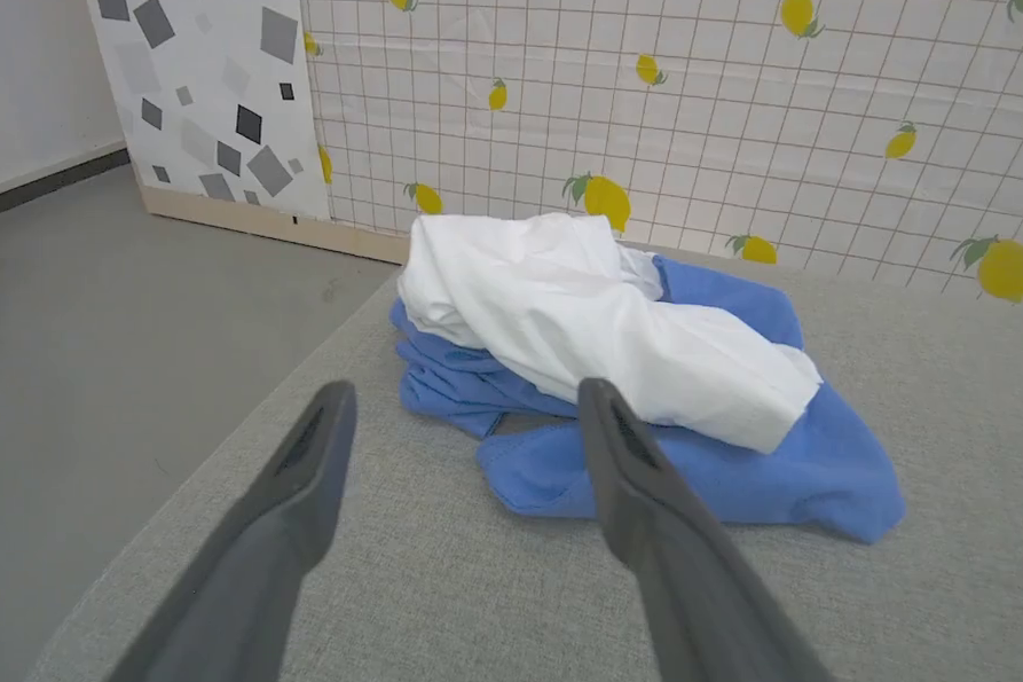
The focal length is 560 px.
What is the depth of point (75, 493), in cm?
75.2
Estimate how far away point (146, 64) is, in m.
1.179
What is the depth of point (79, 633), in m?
0.226
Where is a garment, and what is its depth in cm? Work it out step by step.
Pixel: (524, 288)
Opposite edges: (415, 223), (796, 419)
Size in pixels = √((796 - 415)² + (419 - 223)²) = 428 px
Actual size ≈ 19.1 cm
Distance = focal length × actual size / size in pixels = 560 × 19.1 / 428 = 25.0 cm
